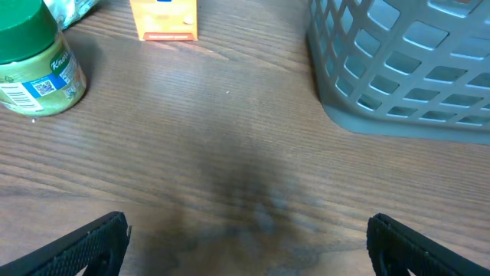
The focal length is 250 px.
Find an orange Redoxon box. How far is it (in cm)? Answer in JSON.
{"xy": [165, 18], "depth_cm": 27.0}
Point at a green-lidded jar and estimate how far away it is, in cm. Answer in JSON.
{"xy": [43, 84], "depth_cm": 19.2}
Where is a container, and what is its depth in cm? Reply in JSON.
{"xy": [400, 50], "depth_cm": 17.3}
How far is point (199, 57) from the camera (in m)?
0.29
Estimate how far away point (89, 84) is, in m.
0.24
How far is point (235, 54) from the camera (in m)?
0.30
